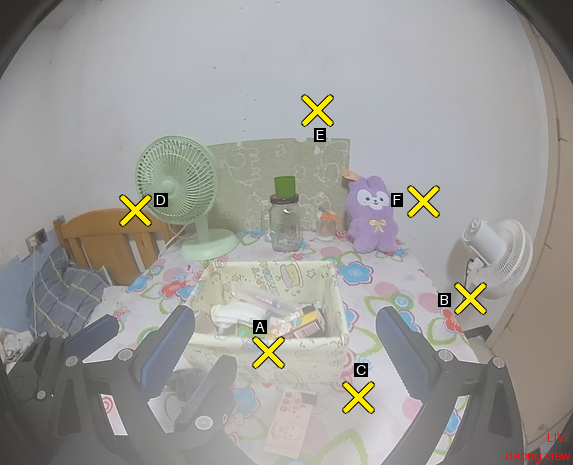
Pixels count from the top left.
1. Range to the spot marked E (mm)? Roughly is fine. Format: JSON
{"answer_mm": 524}
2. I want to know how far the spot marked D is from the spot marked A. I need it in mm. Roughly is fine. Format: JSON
{"answer_mm": 746}
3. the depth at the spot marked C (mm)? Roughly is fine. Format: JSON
{"answer_mm": 216}
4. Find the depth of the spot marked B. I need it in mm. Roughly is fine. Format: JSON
{"answer_mm": 779}
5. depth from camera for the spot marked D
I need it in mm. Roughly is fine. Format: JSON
{"answer_mm": 672}
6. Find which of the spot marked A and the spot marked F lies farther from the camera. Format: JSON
{"answer": "spot marked F"}
